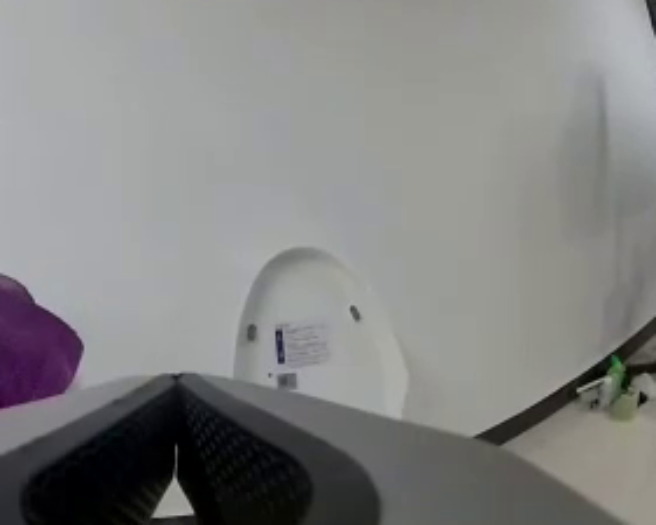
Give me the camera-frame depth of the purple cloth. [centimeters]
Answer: roughly 13.2cm
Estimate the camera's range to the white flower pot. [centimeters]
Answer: I can't answer that: there isn't a white flower pot in the photo.
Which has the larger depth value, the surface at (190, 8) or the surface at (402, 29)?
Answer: the surface at (402, 29)
